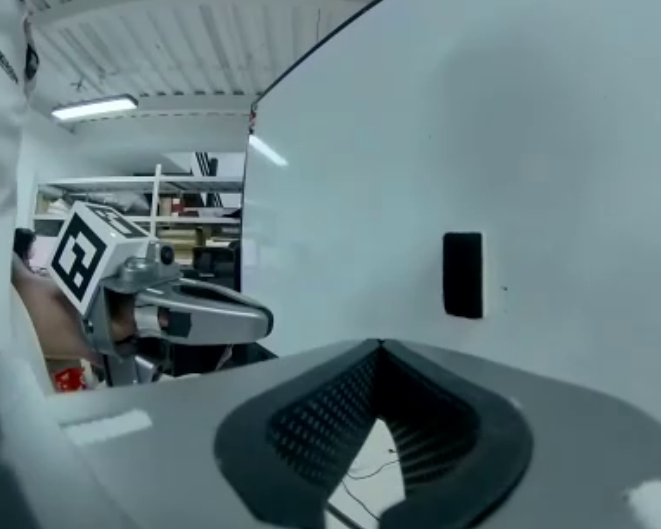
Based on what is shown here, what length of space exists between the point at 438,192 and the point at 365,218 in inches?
6.14

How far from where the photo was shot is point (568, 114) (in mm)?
205

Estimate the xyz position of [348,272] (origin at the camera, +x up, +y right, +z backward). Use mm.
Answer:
(-16, 36, -527)

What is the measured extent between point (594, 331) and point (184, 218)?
2867 mm

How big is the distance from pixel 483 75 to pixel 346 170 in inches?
12.60

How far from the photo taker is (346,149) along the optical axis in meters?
0.518

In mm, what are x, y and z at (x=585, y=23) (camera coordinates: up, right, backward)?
(315, 337, -147)

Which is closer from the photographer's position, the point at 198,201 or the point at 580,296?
the point at 580,296

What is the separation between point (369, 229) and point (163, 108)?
336.2 centimetres

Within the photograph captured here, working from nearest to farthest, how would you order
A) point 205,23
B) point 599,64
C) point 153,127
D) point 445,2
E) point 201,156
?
point 599,64
point 445,2
point 205,23
point 153,127
point 201,156

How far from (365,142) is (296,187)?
25.2 cm

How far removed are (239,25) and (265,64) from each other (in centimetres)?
54.6

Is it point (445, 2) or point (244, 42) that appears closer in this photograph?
point (445, 2)

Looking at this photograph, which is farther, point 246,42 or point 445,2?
point 246,42

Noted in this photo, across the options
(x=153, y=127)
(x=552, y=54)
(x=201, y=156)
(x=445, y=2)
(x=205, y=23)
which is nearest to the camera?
(x=552, y=54)

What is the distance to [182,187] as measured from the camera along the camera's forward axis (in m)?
2.841

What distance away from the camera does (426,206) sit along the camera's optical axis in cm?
38.3

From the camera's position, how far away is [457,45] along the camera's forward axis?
0.303 m

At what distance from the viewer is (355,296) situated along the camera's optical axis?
0.516 meters

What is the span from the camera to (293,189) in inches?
26.68

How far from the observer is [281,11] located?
55.02 inches

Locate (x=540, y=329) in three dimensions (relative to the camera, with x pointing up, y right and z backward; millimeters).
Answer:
(-96, 257, -268)

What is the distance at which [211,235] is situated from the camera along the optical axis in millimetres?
2609
